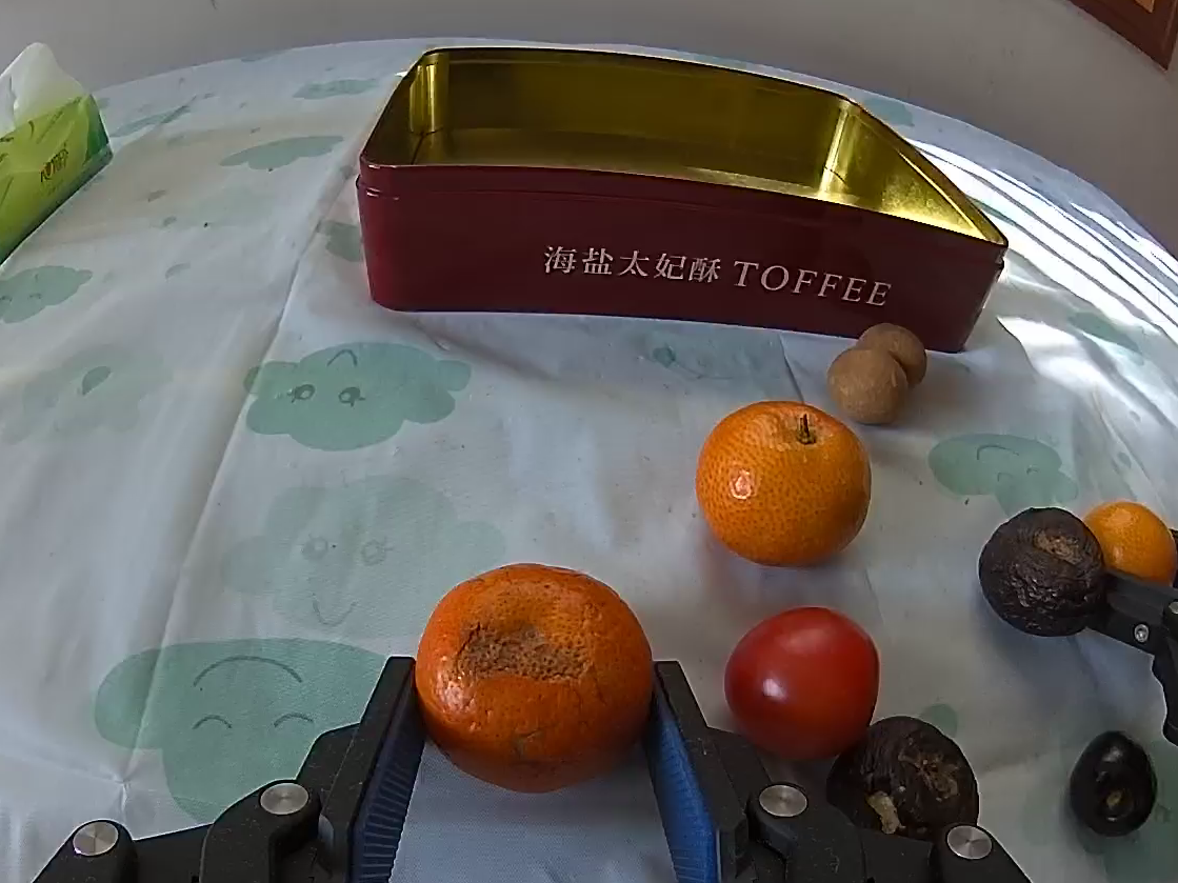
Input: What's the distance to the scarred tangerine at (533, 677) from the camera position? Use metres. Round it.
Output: 0.10 m.
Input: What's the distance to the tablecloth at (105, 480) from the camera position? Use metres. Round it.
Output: 0.16 m.
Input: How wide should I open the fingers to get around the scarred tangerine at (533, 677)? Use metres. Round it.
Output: 0.04 m.
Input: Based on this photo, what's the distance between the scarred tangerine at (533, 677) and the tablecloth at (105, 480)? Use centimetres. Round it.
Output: 14 cm.
